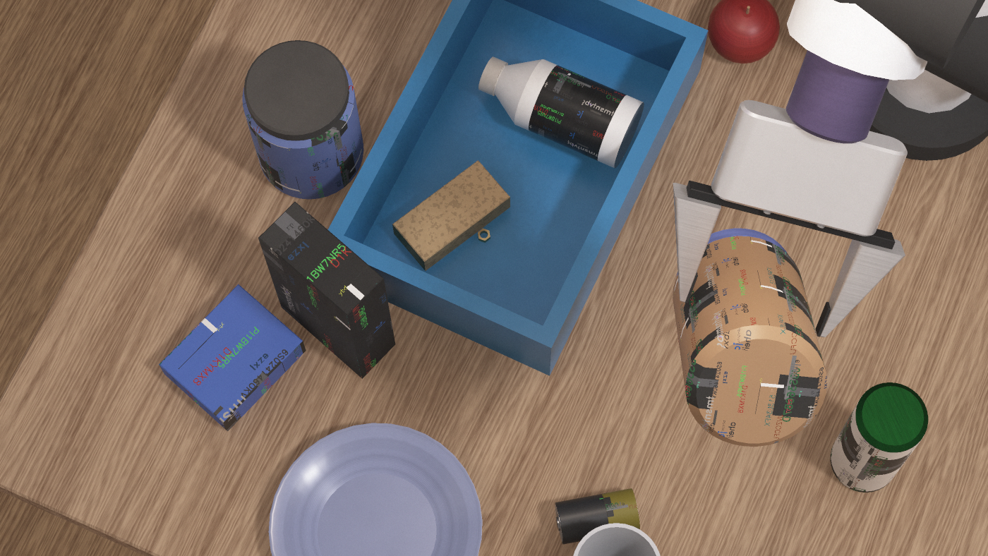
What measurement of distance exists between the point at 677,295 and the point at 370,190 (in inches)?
15.80

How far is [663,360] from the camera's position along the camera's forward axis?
5.384 feet

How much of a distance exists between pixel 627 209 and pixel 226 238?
0.330 metres

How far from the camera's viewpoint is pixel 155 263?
167.2cm

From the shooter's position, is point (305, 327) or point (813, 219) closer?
point (813, 219)

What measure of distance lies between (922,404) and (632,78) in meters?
0.400

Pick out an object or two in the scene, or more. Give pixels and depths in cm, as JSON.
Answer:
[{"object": "box", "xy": [452, 215], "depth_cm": 165.5}]

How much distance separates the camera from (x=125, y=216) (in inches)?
66.37

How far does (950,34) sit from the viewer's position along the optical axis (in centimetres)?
110.7

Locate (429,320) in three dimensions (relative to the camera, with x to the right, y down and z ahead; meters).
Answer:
(-0.052, 0.035, 1.653)

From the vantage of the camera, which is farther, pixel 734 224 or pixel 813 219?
pixel 734 224

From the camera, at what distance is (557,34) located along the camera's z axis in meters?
1.735

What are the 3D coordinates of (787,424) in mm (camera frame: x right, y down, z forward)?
(176, 87, 1216)

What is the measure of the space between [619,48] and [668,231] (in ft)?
0.553

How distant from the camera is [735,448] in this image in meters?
1.616

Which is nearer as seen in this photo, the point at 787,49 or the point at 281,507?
the point at 281,507

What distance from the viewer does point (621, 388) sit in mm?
1633

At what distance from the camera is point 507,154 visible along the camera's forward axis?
169.8 centimetres
